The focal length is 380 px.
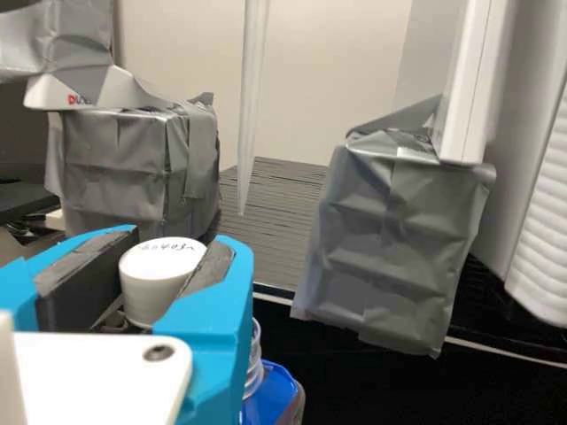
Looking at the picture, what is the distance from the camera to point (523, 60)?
0.758ft

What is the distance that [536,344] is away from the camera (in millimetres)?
253

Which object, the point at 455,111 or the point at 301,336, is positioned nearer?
the point at 455,111

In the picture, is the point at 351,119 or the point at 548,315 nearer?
the point at 548,315

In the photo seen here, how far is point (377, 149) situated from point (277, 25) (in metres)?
0.621

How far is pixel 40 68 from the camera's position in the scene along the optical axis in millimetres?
260

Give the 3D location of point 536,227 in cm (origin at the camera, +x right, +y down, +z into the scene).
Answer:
(13.1, 0.8, 20.3)

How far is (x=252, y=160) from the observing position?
236 mm

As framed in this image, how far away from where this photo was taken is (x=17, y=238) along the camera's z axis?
1.144ft

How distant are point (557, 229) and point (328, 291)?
0.125 metres

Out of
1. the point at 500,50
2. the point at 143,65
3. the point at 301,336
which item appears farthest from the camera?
the point at 143,65

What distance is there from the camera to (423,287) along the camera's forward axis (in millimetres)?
226

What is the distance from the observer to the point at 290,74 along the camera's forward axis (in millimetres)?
756

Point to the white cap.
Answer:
[160, 264]

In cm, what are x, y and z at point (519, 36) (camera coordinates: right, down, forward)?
(14.3, -10.7, 23.6)

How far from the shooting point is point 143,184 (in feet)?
0.929

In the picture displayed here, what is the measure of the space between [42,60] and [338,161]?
20.9cm

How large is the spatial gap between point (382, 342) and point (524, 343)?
3.62 inches
